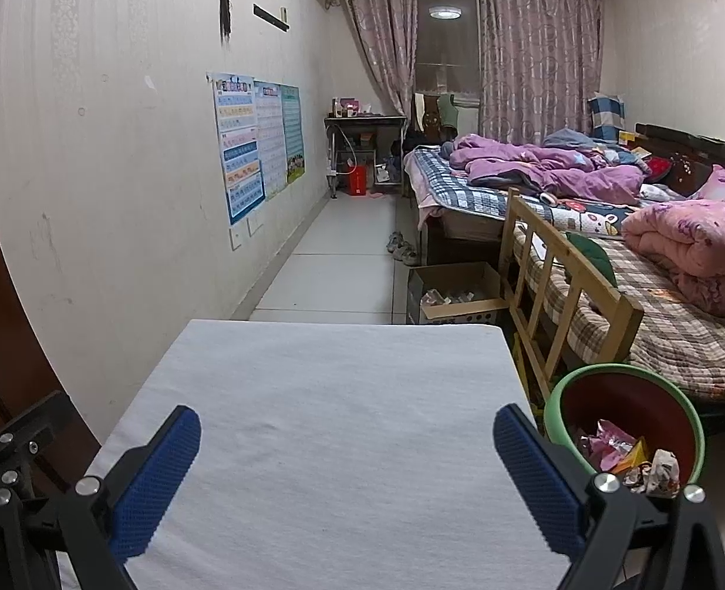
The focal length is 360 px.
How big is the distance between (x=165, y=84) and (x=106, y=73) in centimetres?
25.5

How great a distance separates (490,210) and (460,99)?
2432 mm

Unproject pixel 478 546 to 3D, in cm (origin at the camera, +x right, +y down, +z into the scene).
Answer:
(11.1, 23.3, 26.5)

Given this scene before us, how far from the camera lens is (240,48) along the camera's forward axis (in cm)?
120.2

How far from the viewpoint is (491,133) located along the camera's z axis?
305.2 cm

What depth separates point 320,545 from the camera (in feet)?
0.903

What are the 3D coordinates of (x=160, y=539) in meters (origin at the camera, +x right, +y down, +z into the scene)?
(-0.200, 0.244, 0.258)

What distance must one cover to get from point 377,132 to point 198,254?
2.577m

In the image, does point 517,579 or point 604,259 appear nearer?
point 517,579

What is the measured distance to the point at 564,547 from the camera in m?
0.062

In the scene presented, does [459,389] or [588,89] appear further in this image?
[588,89]

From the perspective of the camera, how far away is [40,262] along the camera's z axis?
18.46 inches

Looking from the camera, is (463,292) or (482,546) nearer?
(482,546)

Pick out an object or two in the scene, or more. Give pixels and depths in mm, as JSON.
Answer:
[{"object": "white-covered table", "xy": [327, 408], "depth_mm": 435}]

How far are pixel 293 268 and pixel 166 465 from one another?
1.837 m

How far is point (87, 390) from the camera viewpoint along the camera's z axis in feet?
1.936

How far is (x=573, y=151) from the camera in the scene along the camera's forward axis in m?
1.523

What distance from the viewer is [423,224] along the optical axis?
1.271m
